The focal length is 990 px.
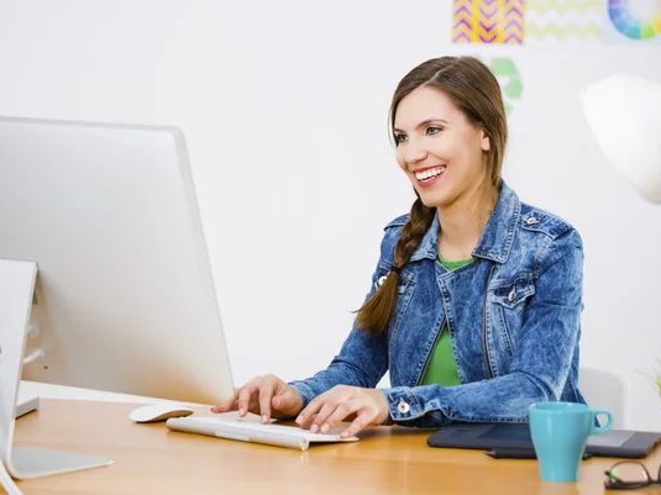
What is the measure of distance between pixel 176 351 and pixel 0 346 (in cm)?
21

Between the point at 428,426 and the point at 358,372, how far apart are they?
1.19 feet

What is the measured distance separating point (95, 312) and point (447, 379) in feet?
2.72

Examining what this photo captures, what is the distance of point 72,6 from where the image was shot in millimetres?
3456

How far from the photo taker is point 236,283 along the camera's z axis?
340cm

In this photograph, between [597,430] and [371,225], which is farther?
[371,225]

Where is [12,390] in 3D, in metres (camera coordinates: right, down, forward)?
(-0.37, 0.17, 1.17)

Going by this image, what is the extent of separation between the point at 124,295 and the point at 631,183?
62 centimetres

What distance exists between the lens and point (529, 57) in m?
3.25

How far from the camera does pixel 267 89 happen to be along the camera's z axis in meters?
3.36

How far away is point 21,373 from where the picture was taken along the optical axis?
1209 mm

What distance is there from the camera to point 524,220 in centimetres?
182

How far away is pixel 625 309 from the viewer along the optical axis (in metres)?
3.23

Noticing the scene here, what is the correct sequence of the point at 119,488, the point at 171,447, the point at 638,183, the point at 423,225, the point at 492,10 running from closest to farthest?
the point at 638,183
the point at 119,488
the point at 171,447
the point at 423,225
the point at 492,10

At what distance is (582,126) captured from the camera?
3.24 meters

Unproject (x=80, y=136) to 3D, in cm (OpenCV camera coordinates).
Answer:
(-29, -13, 116)

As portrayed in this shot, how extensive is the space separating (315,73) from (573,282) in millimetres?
1793

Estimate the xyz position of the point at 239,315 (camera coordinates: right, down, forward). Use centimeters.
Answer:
(-31, 23, 340)

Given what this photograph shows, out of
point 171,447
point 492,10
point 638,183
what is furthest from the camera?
point 492,10

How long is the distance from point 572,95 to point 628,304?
2.30 ft

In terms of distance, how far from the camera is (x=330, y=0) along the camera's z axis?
332cm

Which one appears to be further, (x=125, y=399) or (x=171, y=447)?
(x=125, y=399)

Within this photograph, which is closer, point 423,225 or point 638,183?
point 638,183
